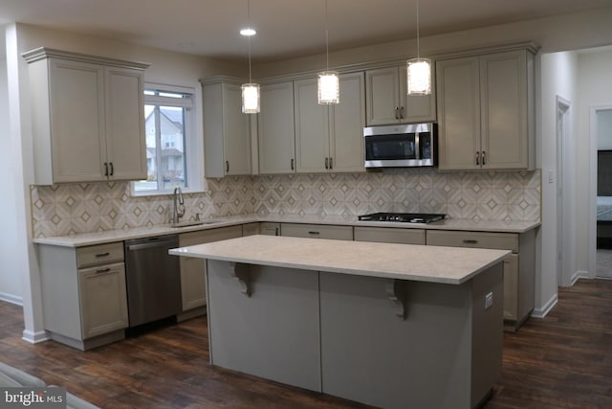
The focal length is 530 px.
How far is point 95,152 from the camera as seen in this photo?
453cm

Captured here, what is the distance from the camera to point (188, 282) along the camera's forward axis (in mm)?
5000

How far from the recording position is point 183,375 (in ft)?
12.0

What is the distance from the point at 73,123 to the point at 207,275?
70.8 inches

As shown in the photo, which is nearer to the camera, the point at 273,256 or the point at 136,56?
the point at 273,256

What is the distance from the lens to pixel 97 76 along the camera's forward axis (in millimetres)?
4512

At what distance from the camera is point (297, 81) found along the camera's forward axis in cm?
574

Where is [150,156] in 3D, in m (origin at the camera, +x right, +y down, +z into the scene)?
(-1.62, -0.50, 5.55)

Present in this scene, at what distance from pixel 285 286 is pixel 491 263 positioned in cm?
126

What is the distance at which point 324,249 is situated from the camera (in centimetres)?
338

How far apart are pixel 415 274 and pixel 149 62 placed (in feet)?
12.8

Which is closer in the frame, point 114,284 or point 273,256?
point 273,256

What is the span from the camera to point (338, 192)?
5926mm

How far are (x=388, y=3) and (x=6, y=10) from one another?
9.49 ft

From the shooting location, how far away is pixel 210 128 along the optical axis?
231 inches

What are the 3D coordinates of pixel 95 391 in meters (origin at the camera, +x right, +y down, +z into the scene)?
(-1.37, 1.21, 3.45)

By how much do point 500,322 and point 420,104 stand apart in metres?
2.41

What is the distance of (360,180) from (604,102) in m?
2.96

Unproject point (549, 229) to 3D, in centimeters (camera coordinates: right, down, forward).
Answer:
(226, 23, 496)

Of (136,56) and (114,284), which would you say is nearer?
(114,284)

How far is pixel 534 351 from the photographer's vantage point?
396 centimetres

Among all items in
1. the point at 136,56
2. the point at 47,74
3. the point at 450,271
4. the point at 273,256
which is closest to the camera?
the point at 450,271

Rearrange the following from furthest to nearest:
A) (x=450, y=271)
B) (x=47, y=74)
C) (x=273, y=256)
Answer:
(x=47, y=74) → (x=273, y=256) → (x=450, y=271)
